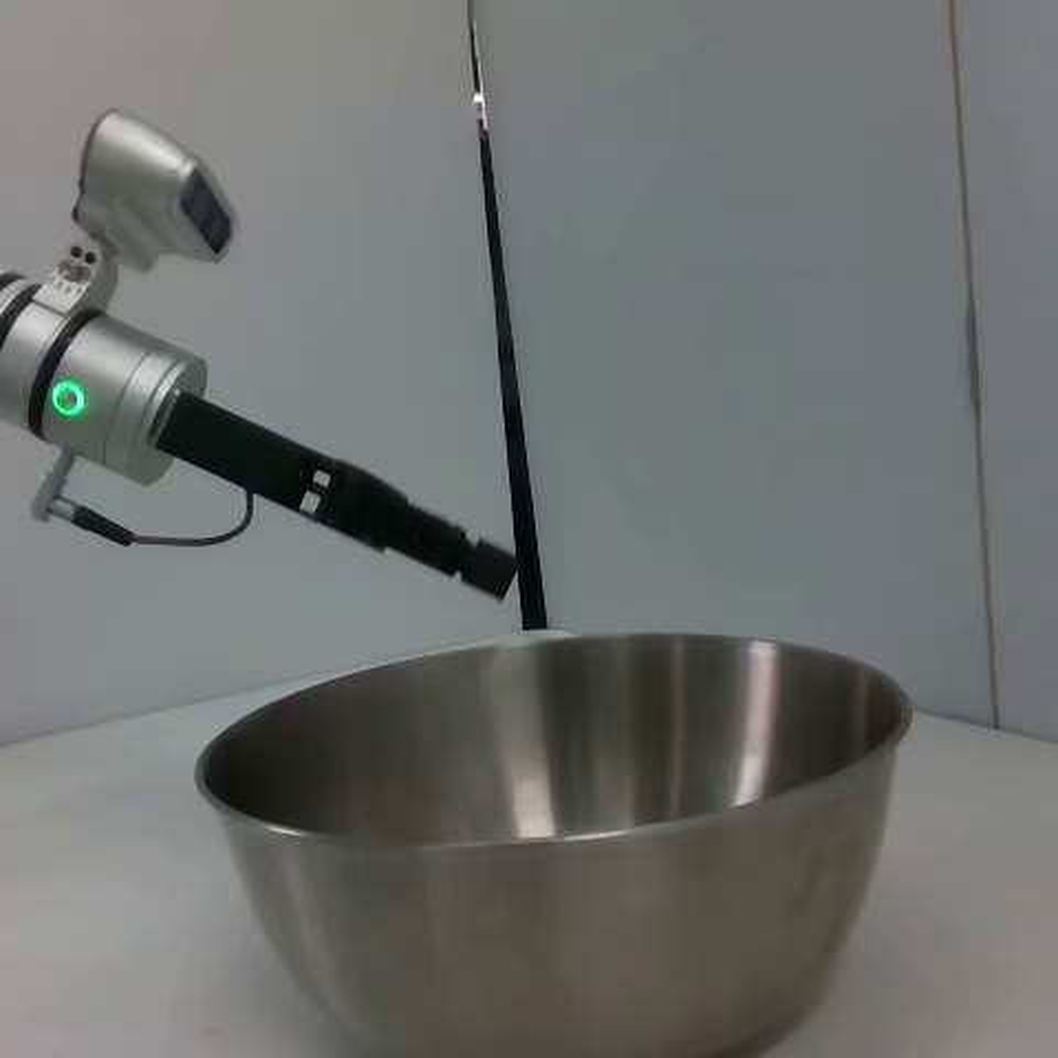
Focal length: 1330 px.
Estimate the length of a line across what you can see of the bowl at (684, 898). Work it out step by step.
True span: about 17.2 cm
Opposite edges: (232, 846), (878, 846)
Span in pixels = 878 - 232 = 646 px
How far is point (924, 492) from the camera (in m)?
0.660
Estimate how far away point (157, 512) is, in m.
0.873
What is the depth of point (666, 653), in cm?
49.5
